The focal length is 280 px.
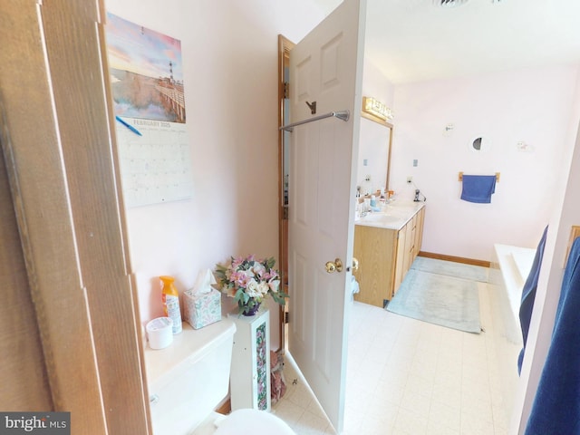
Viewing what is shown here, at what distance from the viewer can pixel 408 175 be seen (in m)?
4.05

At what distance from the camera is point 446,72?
3.38m

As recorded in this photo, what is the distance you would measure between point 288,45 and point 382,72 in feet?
7.30

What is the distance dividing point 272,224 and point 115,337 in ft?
4.83

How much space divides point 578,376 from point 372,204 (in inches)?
107

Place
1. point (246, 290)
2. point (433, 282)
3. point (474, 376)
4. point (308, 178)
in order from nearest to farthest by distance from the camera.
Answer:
point (246, 290)
point (308, 178)
point (474, 376)
point (433, 282)

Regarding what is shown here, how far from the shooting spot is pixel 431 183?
155 inches

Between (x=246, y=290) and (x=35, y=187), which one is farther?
(x=246, y=290)

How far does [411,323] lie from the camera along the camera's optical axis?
2.48 metres

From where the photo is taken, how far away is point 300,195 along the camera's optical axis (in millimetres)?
1615

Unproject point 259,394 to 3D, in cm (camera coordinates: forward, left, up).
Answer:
(148, 16, -94)

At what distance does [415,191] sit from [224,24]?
3.55 m

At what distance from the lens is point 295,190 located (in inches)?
65.6

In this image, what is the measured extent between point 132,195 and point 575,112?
1.48 meters

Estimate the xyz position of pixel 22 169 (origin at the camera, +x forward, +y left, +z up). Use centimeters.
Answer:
(21, 21, 4)

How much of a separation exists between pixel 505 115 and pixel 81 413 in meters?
4.46

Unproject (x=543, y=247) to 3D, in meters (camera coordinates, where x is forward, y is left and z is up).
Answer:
(1.10, -1.01, -0.12)

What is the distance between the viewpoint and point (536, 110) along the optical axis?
10.6 ft

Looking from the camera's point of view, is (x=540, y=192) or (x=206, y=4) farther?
(x=540, y=192)

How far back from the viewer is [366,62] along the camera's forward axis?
2982mm

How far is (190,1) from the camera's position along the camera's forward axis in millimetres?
1094

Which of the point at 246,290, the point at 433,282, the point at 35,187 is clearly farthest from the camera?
the point at 433,282

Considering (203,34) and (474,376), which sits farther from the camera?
(474,376)
